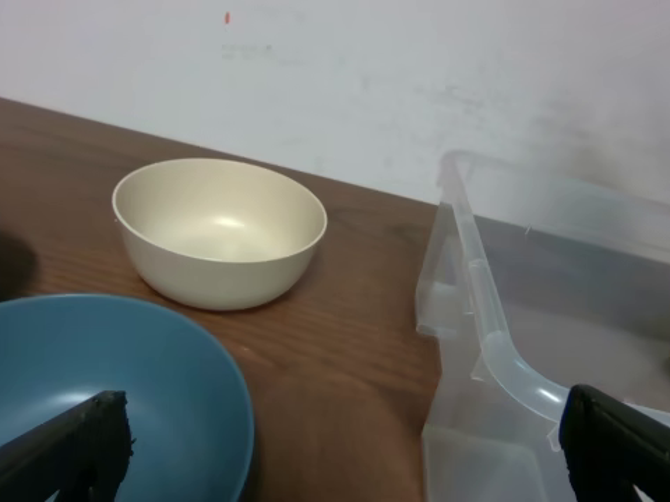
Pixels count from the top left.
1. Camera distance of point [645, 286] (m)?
0.417 m.
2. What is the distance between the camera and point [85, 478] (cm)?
8.1 cm.
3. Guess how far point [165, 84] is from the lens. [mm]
571 mm.
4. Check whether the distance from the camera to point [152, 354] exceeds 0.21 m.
Yes.
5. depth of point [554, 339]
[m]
0.409 m.
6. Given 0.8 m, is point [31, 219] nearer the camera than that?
Yes.
